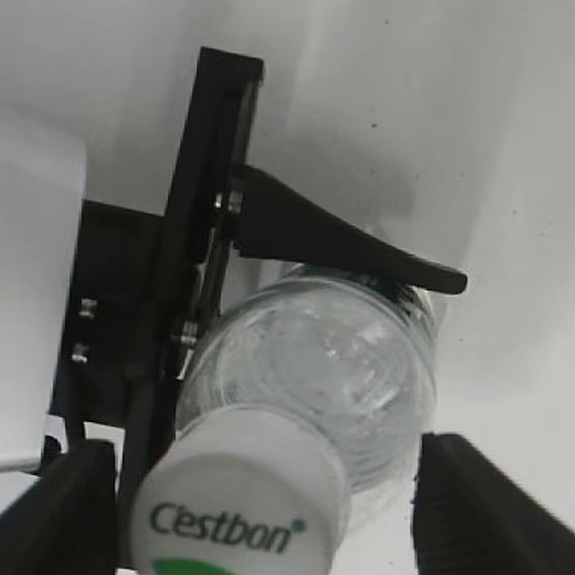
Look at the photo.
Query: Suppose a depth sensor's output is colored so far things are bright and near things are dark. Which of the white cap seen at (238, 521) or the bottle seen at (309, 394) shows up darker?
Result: The white cap
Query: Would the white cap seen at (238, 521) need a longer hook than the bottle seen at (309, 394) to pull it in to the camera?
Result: No
